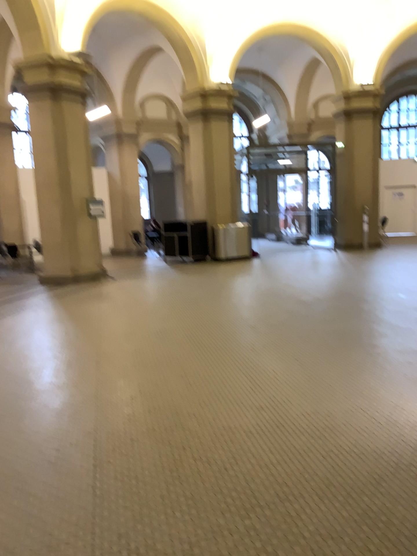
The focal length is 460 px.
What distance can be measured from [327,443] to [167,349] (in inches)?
92.9

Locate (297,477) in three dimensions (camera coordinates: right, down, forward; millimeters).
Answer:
(487, 1113, 2559)

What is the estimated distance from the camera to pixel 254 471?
8.66 feet

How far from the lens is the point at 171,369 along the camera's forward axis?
4.37 metres

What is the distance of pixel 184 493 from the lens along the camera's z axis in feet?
8.13

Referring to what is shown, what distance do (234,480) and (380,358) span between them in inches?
92.0

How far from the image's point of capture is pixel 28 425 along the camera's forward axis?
338 cm

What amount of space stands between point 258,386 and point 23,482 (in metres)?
1.92

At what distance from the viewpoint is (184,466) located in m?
2.72

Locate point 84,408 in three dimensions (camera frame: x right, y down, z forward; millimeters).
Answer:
(-970, 1027, 3604)

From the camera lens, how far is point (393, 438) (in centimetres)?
292

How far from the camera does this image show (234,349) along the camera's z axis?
4836 mm

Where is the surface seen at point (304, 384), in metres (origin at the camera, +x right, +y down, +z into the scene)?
(0.79, 0.90, 3.86)

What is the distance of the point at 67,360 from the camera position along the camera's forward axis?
15.5 ft

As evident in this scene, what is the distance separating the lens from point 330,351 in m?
4.60

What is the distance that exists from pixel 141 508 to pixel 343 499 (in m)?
1.03

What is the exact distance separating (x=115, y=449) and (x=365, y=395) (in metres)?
1.92
